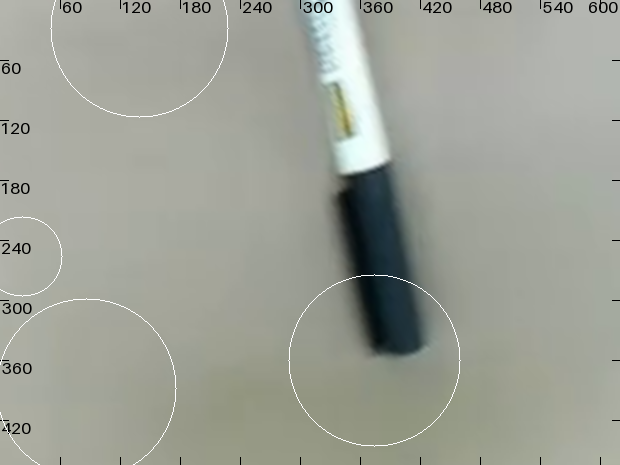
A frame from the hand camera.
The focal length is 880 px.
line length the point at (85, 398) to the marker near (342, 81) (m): 0.116
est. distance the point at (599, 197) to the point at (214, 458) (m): 0.131
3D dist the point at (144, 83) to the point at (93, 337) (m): 0.072
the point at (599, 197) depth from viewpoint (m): 0.225
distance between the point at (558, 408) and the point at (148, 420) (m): 0.118
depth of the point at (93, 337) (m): 0.241
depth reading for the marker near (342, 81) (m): 0.218
